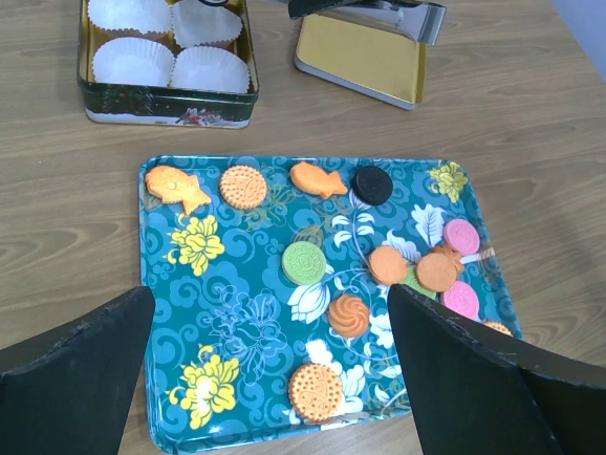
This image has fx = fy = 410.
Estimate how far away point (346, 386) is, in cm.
37.1
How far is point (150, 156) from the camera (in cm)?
40.8
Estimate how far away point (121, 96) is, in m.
0.378
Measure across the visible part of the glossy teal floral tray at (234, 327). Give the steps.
Actual size ≈ 26.8 cm
Opposite edges: (323, 158), (336, 426)
Size in pixels = √((336 - 323)² + (426 - 158)²) = 268 px
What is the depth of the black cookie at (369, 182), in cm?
44.1
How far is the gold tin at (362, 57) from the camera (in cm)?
55.0
